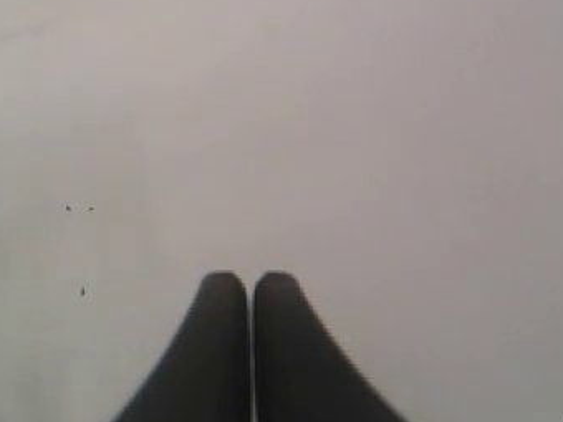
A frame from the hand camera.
Question: At what distance from the camera does point 113,249 appear?
A. 37.7 centimeters B. 20.7 centimeters
Answer: A

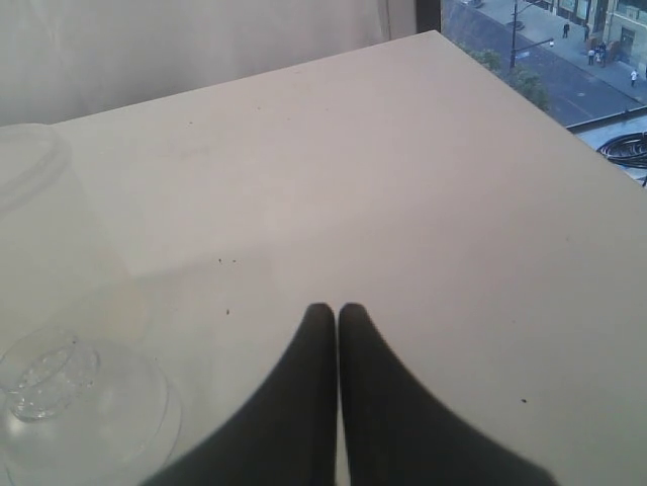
Question: At what distance from the camera does point 359,370 appear?
A. 4.8 centimeters B. 8.6 centimeters
Answer: B

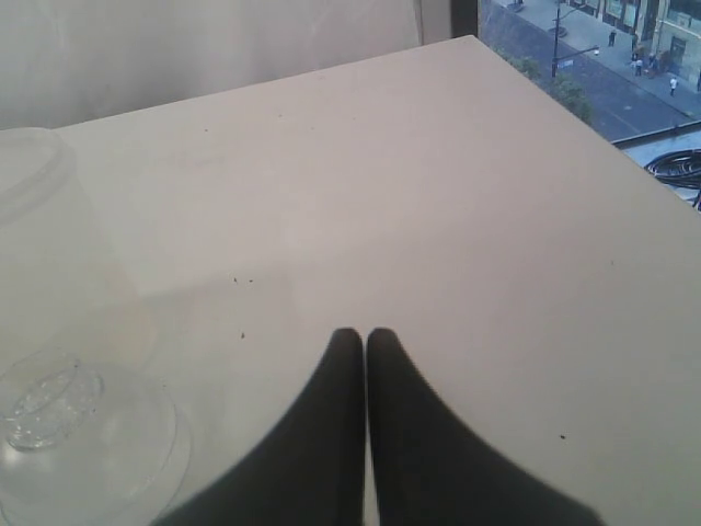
Question: At what distance from the camera does point 565,152 appear?
A. 71.3 centimeters B. 49.3 centimeters C. 103.2 centimeters D. 34.0 centimeters
Answer: B

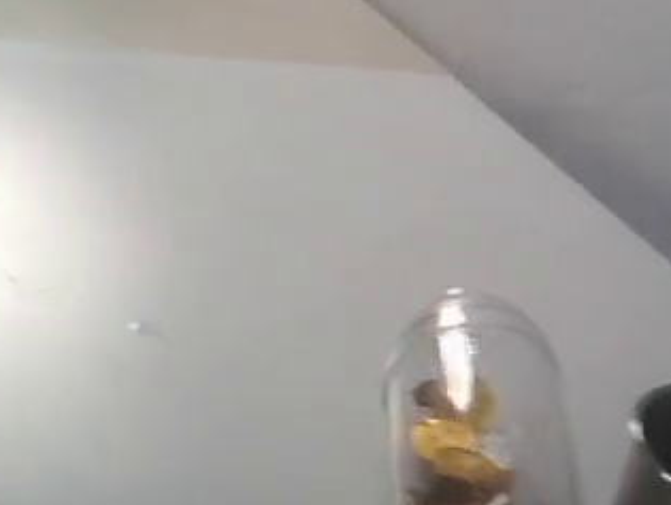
Question: At what distance from the camera does point 344,258 appear?
A. 79.0 centimeters B. 37.1 centimeters
Answer: A

